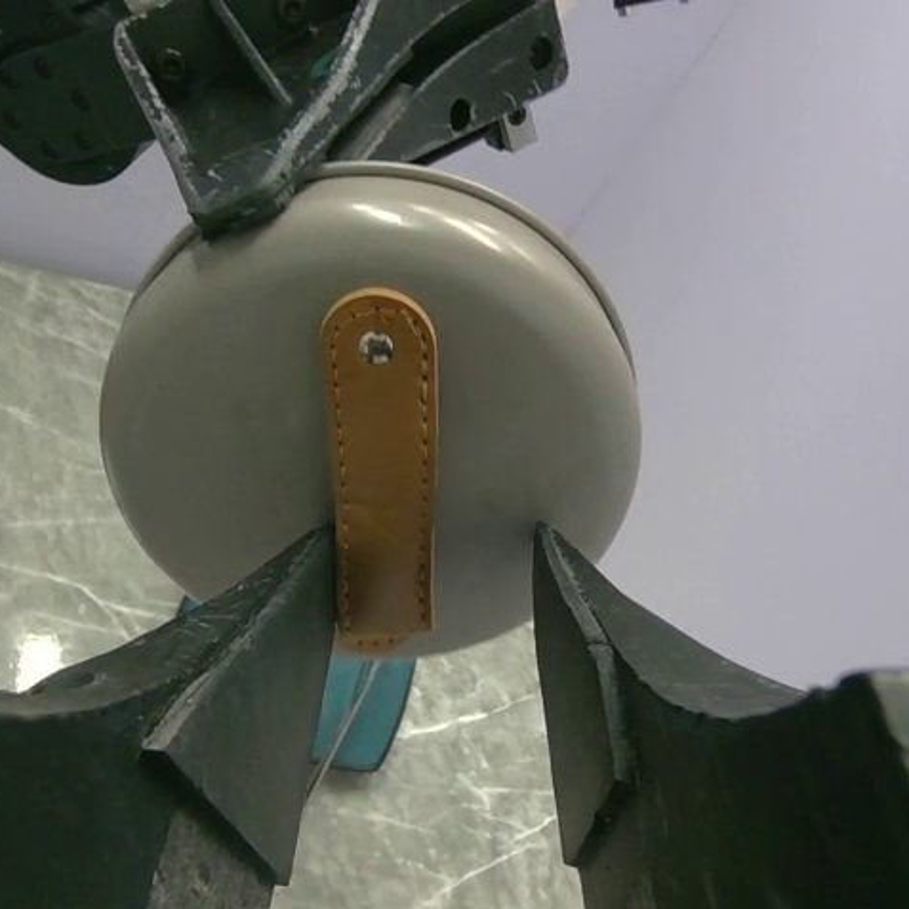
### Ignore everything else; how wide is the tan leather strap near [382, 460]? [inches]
about 0.7in

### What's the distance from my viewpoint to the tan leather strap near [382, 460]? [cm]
about 13.0cm

